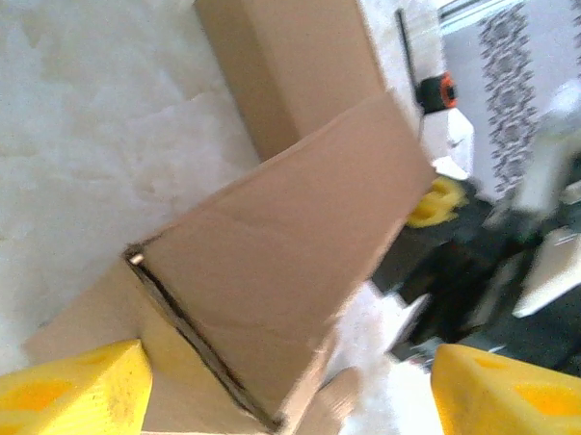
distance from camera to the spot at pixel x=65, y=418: 6.0 centimeters
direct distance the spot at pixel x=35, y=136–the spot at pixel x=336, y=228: 18.4 centimeters
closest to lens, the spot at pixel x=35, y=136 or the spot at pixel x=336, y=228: the spot at pixel x=336, y=228
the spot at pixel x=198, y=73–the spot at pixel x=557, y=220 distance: 24.9 centimeters
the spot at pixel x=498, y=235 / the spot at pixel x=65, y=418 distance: 17.3 centimeters
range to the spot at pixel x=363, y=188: 13.4 centimeters
